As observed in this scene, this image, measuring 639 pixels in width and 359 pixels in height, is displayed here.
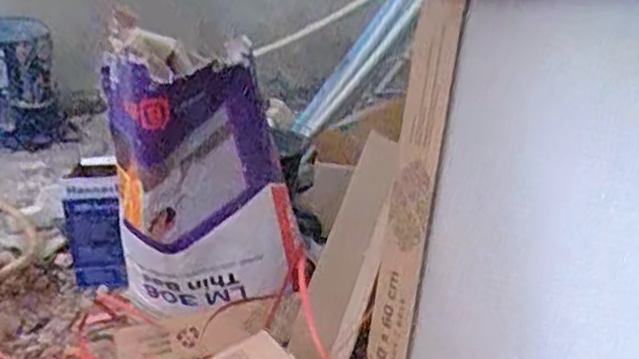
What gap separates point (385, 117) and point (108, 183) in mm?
536

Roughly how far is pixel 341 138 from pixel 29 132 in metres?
1.07

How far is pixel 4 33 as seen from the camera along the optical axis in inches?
78.68

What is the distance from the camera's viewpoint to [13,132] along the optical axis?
202.5 centimetres

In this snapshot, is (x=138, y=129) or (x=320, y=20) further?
(x=320, y=20)

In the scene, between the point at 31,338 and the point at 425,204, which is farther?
the point at 31,338

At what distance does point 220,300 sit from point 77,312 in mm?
328

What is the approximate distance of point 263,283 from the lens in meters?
1.00

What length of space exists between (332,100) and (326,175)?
0.39 metres

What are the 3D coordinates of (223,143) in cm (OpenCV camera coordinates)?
(-14.6, -5.5, 101.2)

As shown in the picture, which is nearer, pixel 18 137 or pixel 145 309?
pixel 145 309

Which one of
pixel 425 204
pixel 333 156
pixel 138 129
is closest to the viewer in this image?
pixel 425 204

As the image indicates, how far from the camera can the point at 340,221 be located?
1.56m

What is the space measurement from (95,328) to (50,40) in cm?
115.1

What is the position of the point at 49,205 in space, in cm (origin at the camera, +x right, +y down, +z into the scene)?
(-65.3, 6.3, 160.4)

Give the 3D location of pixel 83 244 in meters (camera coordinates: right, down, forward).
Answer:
(-0.447, 0.123, 1.256)

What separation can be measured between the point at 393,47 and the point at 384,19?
0.11 metres

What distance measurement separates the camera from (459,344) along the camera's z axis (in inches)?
35.87

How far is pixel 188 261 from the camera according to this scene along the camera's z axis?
1004mm

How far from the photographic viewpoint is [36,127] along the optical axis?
199.4 centimetres

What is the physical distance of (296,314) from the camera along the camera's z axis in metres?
0.96

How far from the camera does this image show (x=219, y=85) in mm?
1031

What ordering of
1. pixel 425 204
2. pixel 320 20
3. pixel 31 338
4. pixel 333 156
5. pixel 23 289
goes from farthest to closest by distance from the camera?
pixel 320 20 → pixel 333 156 → pixel 23 289 → pixel 31 338 → pixel 425 204
